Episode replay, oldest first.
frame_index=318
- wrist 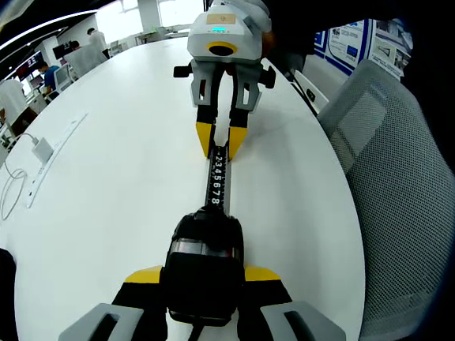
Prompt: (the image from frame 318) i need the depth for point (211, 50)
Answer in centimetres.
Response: 13.1

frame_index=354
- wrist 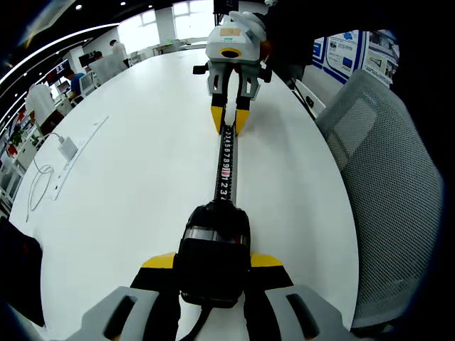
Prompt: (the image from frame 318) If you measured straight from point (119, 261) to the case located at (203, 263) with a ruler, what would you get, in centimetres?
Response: 13.0

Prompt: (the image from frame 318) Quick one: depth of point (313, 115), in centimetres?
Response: 32.9

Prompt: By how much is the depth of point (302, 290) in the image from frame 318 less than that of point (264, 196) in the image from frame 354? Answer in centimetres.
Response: 6.0

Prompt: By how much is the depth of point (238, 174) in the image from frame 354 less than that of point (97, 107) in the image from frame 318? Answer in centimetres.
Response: 13.0

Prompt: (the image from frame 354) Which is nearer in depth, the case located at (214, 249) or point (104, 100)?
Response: case located at (214, 249)

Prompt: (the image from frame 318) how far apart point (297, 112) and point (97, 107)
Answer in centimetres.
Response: 50.3

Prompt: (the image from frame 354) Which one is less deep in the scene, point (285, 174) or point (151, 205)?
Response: point (151, 205)

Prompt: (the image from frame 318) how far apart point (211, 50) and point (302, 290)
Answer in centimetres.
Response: 25.5

